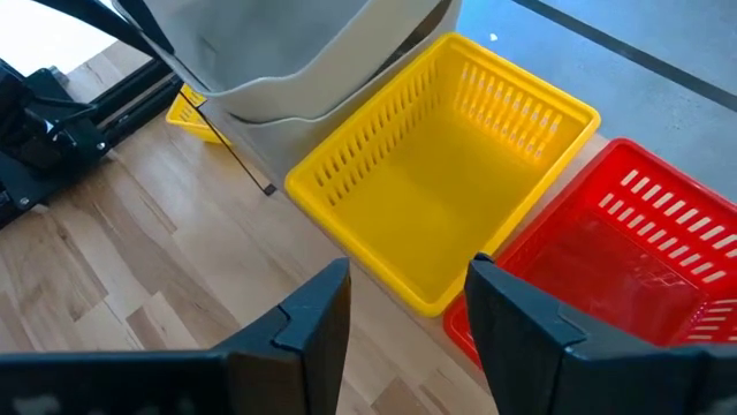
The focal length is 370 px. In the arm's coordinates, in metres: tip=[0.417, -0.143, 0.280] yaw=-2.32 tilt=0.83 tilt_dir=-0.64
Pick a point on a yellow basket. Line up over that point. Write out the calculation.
Yellow basket: pixel (443, 173)
Going straight down, the gripper lands at: (422, 360)
Gap right in the image ~ 0.025 m
Gap up in the image ~ 0.119 m
Image right, in the arm's axes = (cos(yaw), sin(yaw)) = (cos(-2.32), sin(-2.32)) = (-0.681, -0.732)
Image up, in the arm's axes = (-sin(yaw), cos(yaw)) = (0.732, -0.681)
Move = gap right * image right + gap up * image up = 0.025 * (-0.681, -0.732) + 0.119 * (0.732, -0.681) = (0.070, -0.099) m
New position = tip + move = (0.417, -0.143) + (0.070, -0.099) = (0.487, -0.242) m
Distance to move = sqrt(0.070**2 + (-0.099)**2) = 0.121 m
Lined up already (within 0.02 m)? 0.121 >= 0.02, so no
